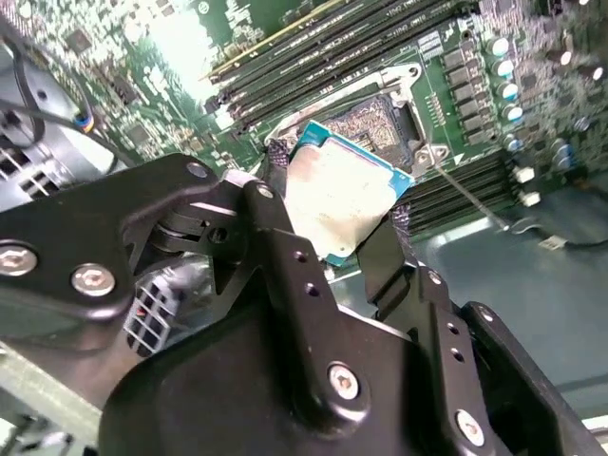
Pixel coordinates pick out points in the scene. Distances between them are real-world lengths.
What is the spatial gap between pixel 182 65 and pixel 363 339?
0.197m

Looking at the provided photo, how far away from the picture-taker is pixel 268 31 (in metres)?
0.205

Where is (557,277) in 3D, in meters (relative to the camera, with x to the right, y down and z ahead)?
(0.144, 0.029, 0.211)

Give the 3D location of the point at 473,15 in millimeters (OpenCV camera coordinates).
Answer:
(91, -112, 198)

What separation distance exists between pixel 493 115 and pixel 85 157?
274 millimetres

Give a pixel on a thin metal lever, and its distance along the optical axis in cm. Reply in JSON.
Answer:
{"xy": [465, 195], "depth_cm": 25.7}

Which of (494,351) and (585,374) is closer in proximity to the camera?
(494,351)

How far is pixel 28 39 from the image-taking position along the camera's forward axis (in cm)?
21.1

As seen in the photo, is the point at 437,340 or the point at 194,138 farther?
the point at 194,138

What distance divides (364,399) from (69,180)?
0.287 meters

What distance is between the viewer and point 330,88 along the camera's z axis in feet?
0.724

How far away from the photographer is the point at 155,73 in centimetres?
22.0

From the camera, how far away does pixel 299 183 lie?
0.141m

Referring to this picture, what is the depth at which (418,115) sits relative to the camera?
22.5cm

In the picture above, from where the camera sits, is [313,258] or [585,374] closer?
[313,258]

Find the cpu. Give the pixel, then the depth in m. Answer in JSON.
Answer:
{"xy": [344, 193], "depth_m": 0.143}

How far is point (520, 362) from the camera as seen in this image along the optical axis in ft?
0.314

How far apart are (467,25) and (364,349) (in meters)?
0.195

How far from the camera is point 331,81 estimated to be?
0.216 m
